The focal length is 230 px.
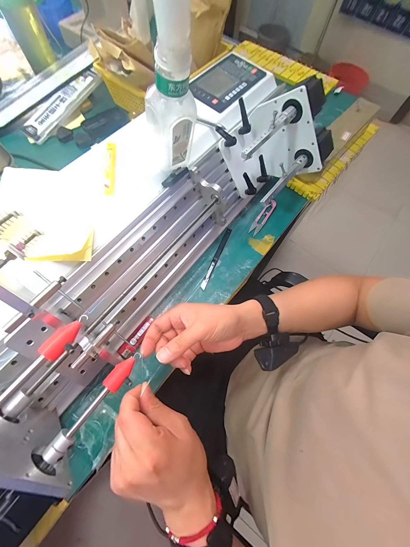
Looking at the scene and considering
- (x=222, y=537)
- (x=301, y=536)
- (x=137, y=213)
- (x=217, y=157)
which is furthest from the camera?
(x=217, y=157)

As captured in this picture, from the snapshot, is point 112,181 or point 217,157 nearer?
point 112,181

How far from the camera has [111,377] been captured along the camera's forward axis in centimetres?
27.1

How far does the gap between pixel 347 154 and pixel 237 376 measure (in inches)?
23.84

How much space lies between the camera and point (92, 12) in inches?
24.12

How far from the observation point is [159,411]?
0.884 ft

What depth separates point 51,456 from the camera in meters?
0.241

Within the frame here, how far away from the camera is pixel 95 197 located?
343 millimetres

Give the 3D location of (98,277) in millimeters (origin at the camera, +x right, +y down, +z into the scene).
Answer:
(-150, 6, 327)

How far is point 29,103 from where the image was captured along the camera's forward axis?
58.6cm

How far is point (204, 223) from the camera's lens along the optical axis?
419 millimetres

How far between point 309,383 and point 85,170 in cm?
44.3

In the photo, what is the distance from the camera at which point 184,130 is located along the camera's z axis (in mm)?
318

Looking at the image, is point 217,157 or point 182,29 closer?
point 182,29

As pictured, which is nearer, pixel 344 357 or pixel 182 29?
pixel 182 29

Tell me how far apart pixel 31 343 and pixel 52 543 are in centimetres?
117.5

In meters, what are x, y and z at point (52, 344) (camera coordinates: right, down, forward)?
(-0.148, 0.069, 0.224)

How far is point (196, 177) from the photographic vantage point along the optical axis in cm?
38.6

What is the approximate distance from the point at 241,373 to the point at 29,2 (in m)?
0.919

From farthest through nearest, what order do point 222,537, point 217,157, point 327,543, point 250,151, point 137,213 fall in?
point 217,157 → point 137,213 → point 250,151 → point 222,537 → point 327,543

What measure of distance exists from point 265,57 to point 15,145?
746mm

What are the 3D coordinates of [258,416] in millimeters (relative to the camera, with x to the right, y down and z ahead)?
(84, 224, 363)

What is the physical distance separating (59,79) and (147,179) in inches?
19.89
